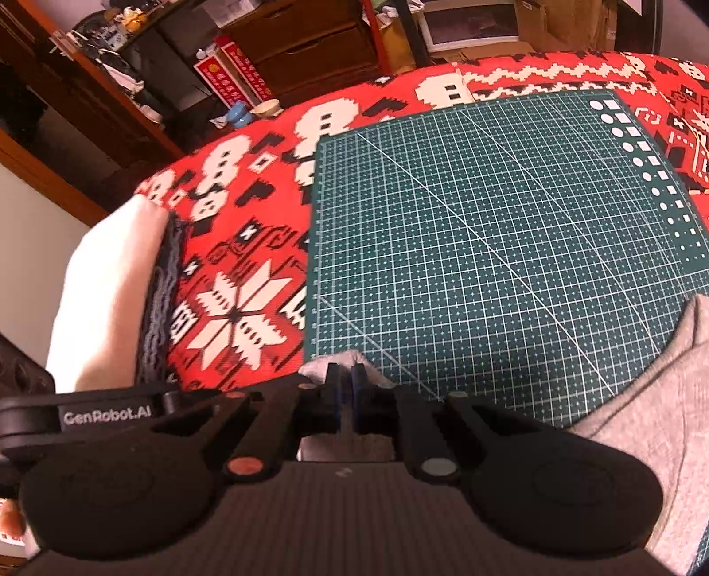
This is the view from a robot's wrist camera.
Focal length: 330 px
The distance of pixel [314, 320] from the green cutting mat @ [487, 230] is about thirteen centimetres.
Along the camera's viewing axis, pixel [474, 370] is sixteen centimetres out.
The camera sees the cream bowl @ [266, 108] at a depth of one hundred twenty-seven centimetres.
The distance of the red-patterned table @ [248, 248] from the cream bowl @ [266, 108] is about one hundred twenty-nine centimetres.
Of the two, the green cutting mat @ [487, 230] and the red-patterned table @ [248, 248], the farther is the red-patterned table.
